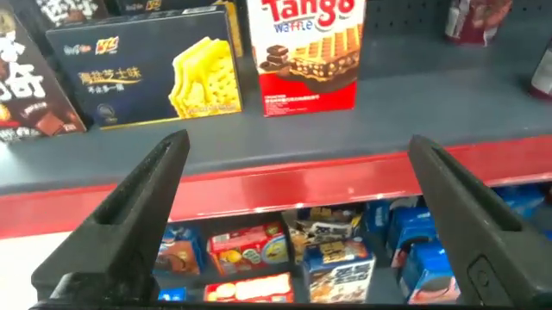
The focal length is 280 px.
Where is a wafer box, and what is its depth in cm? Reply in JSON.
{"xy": [308, 52], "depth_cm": 25.3}
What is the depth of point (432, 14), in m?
0.459
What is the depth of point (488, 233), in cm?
7.8
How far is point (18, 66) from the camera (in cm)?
26.3
